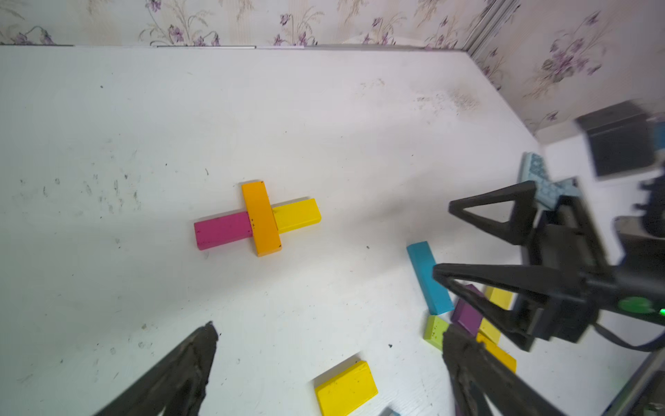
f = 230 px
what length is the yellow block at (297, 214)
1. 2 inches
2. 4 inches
1.

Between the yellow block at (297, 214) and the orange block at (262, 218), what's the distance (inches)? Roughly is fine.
2 inches.

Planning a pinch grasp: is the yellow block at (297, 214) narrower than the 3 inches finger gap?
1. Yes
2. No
1.

